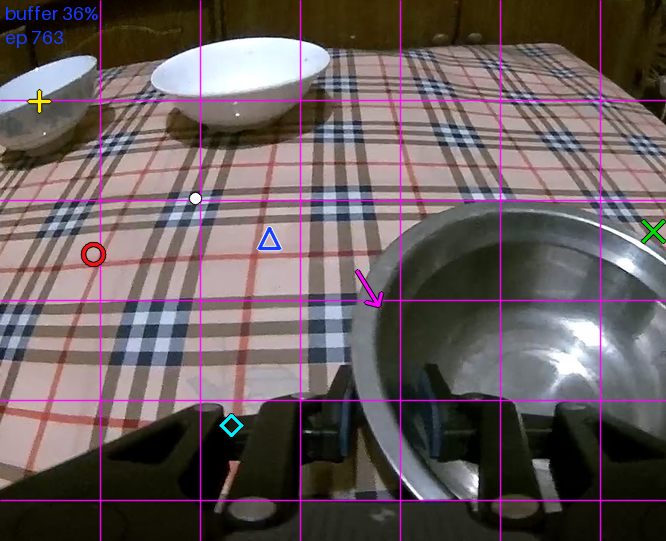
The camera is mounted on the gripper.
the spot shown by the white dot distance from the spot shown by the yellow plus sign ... 18 centimeters
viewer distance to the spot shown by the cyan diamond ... 10 centimeters
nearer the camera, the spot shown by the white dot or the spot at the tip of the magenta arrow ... The spot at the tip of the magenta arrow
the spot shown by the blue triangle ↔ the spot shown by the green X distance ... 27 centimeters
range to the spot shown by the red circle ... 25 centimeters
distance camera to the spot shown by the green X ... 26 centimeters
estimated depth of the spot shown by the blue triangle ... 26 centimeters
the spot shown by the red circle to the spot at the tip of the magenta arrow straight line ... 20 centimeters
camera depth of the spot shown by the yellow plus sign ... 29 centimeters
